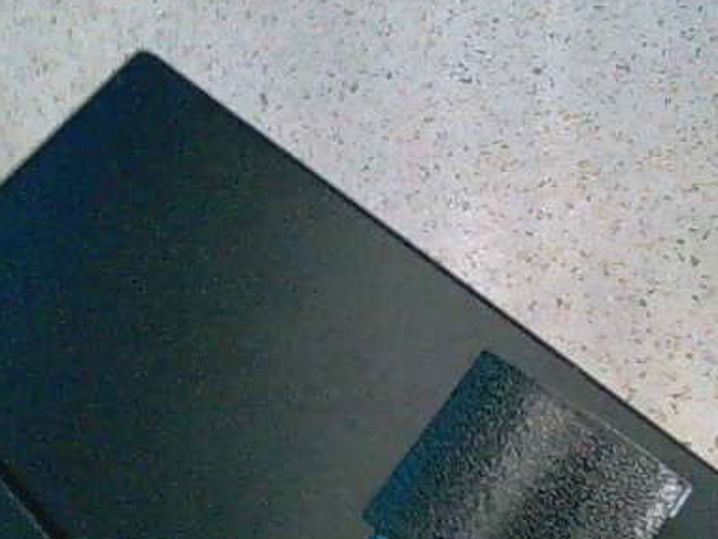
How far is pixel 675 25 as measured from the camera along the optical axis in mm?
320

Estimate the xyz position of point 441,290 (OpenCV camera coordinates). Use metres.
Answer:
(0.014, 0.004, 0.120)

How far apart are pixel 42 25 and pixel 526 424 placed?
0.406 metres

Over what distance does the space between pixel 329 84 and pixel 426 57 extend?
0.047 meters

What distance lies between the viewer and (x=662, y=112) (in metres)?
0.306

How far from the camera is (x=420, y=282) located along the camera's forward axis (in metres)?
0.121

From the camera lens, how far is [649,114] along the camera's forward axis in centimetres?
30.7

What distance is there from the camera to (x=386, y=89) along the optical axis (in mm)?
345

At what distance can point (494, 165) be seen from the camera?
12.46 inches

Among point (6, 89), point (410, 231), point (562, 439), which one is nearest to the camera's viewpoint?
point (562, 439)

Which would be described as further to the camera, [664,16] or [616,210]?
[664,16]

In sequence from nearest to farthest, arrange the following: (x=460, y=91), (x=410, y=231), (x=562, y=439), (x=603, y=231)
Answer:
(x=562, y=439), (x=603, y=231), (x=410, y=231), (x=460, y=91)

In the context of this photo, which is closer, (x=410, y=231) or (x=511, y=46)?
(x=410, y=231)

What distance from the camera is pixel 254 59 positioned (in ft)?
1.217

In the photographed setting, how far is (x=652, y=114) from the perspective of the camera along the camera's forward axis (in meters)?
0.307

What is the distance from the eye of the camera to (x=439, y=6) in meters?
0.355

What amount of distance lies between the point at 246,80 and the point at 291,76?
0.91 inches

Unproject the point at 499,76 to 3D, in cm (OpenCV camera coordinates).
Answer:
(6.3, -8.6, 33.2)

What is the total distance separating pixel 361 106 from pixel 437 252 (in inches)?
3.27

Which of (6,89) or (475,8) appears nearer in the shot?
(475,8)

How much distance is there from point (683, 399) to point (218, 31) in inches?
11.06

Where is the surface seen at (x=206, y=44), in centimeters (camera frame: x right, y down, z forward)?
(-7.5, -11.1, 38.2)

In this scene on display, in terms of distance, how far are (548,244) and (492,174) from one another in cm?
4.1
